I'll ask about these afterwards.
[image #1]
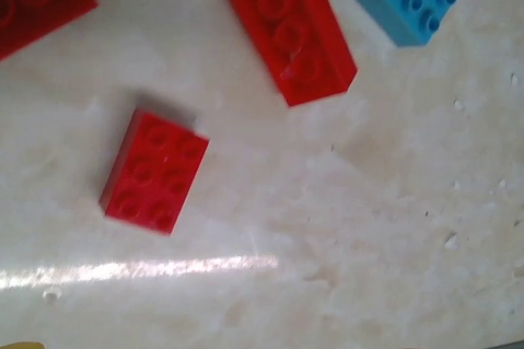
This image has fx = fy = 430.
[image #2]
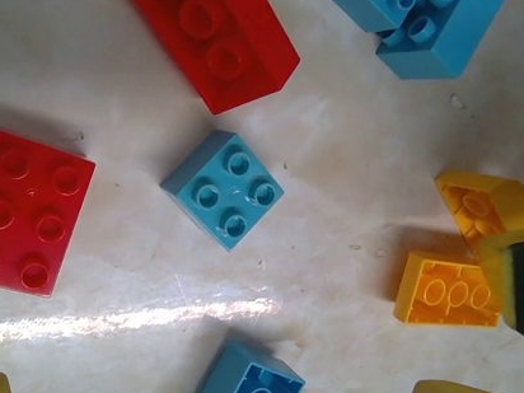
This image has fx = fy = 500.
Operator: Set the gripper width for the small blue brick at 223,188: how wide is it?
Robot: 35 mm
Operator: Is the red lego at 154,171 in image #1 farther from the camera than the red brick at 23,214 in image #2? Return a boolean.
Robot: true
